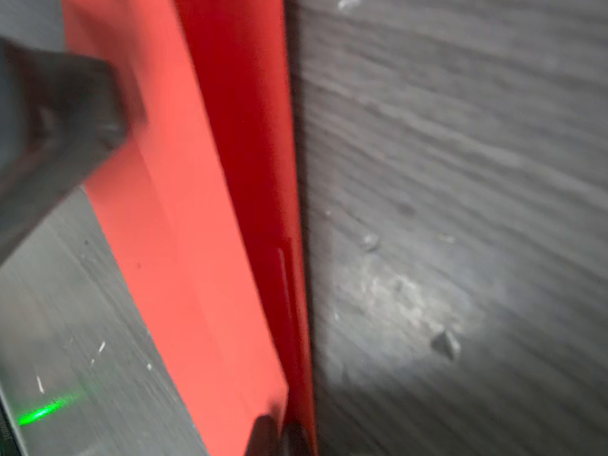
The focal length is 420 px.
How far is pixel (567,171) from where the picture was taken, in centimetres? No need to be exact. It's 5 centimetres away.
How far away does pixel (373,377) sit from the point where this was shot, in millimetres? About 80 millimetres.
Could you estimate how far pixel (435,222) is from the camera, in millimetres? That's 64 millimetres.
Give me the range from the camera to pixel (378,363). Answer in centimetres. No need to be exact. Approximately 8 centimetres.
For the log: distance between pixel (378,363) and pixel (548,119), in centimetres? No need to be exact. Estimated: 5 centimetres.
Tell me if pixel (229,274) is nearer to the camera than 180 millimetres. Yes
